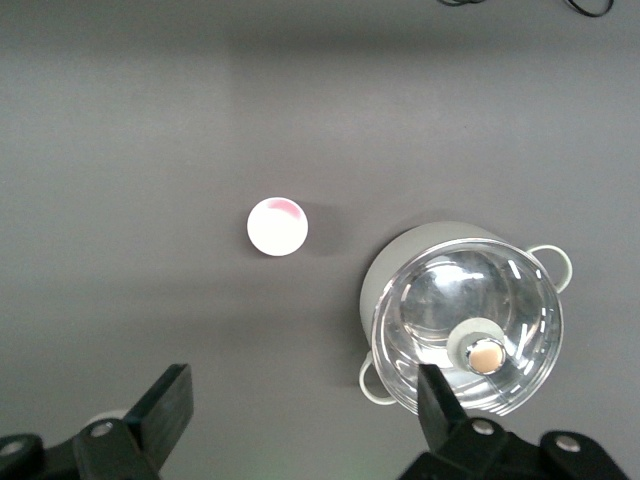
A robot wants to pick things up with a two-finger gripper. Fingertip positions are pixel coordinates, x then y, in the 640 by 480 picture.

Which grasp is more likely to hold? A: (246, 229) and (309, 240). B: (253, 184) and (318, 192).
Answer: A

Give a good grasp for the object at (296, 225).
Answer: [[252, 204], [307, 240]]

